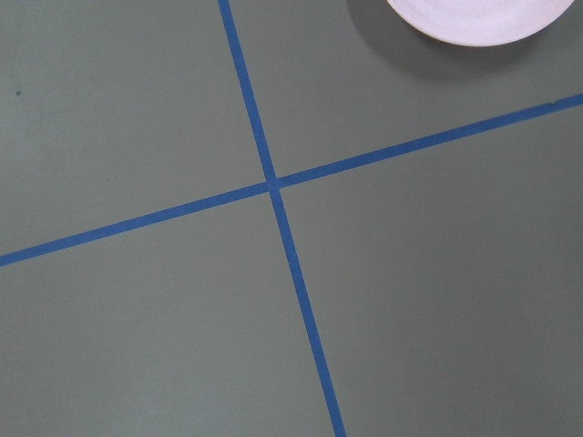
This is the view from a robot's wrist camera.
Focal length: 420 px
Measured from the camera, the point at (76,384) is 42.2 cm away.
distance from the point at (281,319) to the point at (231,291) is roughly 5.5 cm
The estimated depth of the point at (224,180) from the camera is 41.3 cm.
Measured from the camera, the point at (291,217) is 41.1 cm away.
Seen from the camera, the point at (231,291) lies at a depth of 41.4 cm.
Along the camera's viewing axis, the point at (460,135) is 40.2 cm out.
